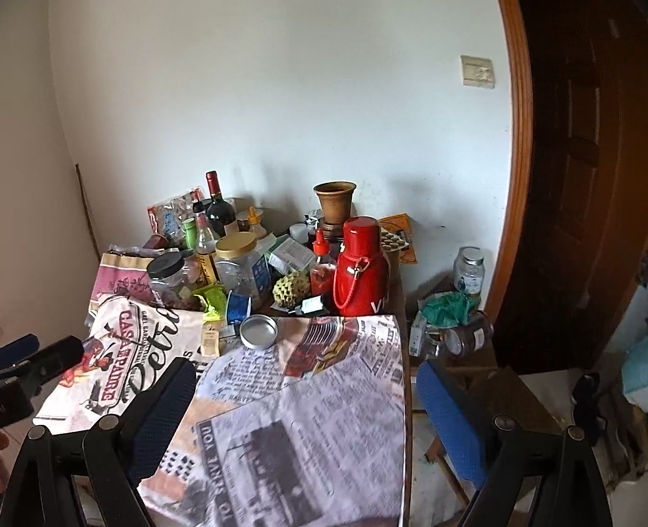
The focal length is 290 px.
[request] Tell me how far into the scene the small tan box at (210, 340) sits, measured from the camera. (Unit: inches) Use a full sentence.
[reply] The depth of the small tan box at (210, 340) is 20.6 in.
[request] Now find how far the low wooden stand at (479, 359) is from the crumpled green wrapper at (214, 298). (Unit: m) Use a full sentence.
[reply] From the crumpled green wrapper at (214, 298) to the low wooden stand at (479, 359) it is 0.756 m.
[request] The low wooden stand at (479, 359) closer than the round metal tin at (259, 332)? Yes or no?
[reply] no
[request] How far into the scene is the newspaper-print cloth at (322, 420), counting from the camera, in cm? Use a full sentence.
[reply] Looking through the camera, the newspaper-print cloth at (322, 420) is about 38.6 cm away.
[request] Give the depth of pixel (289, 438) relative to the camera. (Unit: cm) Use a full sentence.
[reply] The camera is separated from pixel (289, 438) by 36.3 cm.
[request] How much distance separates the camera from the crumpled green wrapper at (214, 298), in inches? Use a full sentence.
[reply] The crumpled green wrapper at (214, 298) lies at roughly 22.8 in from the camera.
